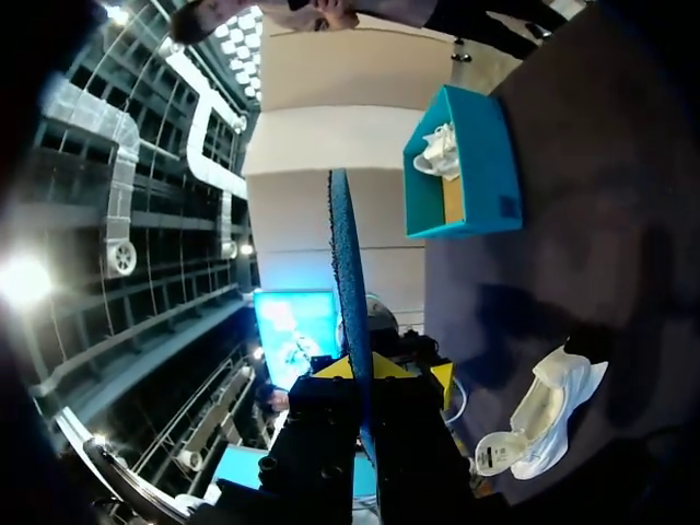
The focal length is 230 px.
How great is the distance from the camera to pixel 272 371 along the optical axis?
183.5cm

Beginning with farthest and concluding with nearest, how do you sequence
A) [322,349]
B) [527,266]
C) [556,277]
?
1. [322,349]
2. [527,266]
3. [556,277]

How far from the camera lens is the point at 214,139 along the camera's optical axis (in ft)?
13.447

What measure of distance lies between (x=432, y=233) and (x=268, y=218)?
1.564 meters

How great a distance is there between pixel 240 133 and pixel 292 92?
4934 mm

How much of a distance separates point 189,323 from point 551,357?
6141 mm

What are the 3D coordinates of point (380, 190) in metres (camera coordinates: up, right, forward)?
(0.600, 0.112, 1.691)

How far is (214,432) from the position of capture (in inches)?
150.29

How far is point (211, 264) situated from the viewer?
17.415 feet

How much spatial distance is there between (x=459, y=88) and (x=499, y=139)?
13.6 centimetres

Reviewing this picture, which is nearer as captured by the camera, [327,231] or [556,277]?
[556,277]

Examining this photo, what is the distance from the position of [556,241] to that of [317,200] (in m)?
1.634

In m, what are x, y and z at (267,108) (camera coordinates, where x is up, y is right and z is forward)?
(1.462, -0.893, 1.584)

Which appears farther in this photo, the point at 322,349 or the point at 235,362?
the point at 235,362

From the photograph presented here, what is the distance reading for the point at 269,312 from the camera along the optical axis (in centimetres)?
166.5

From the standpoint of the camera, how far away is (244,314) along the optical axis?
6144 millimetres

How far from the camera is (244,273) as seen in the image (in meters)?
6.187

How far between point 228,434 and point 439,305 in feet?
22.023

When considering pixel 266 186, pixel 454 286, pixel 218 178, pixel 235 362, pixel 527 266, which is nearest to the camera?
pixel 527 266

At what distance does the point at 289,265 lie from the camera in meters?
1.953

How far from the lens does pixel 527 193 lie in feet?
1.107

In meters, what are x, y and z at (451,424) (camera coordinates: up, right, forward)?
(-0.553, 0.305, 0.641)

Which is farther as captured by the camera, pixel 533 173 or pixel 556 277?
pixel 533 173
